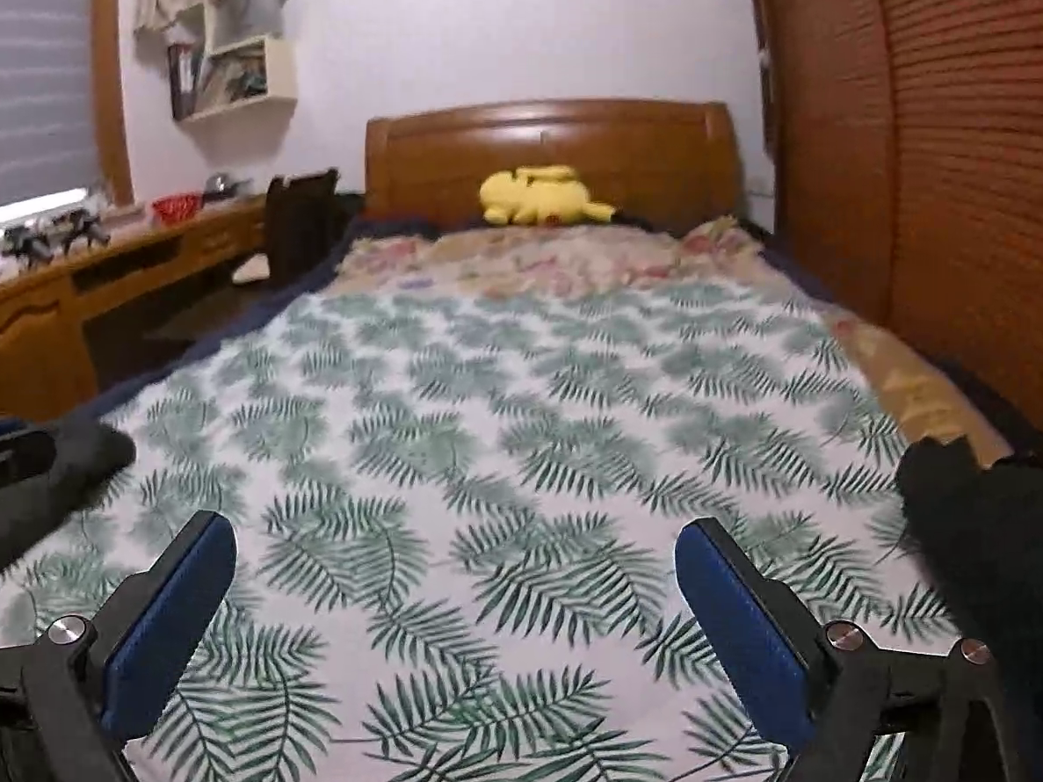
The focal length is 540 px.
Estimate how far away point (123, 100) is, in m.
1.730
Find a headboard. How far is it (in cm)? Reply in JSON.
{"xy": [662, 162], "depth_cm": 183.2}
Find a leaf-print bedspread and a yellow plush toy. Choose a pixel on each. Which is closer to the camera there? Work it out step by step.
Leaf-print bedspread: at (452, 698), depth ≈ 31.8 cm
Yellow plush toy: at (550, 194), depth ≈ 179.4 cm
Comparison: 31.8 < 179.4
Closer: leaf-print bedspread
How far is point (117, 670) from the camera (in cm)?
6.3
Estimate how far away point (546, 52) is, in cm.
187.2
